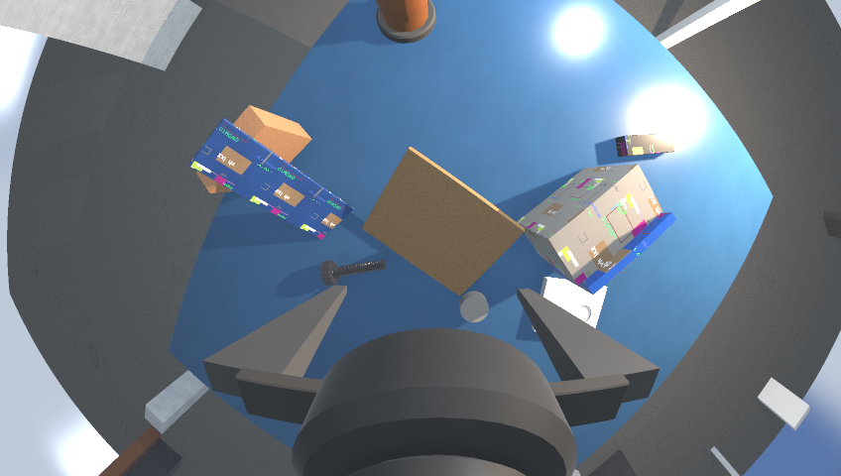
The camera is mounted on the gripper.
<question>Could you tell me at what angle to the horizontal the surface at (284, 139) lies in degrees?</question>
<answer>90</answer>
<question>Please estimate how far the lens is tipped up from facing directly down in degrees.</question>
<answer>10</answer>
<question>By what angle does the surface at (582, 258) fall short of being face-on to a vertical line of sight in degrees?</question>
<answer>0</answer>
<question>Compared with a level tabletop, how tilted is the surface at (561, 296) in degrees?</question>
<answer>0</answer>
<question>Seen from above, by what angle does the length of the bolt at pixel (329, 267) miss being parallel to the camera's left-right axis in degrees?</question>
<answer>10</answer>
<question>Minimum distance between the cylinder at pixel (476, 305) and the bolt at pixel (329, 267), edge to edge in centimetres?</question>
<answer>12</answer>
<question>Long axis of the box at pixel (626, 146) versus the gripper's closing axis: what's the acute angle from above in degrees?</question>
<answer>11</answer>
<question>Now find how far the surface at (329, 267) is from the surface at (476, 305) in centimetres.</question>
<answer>22</answer>
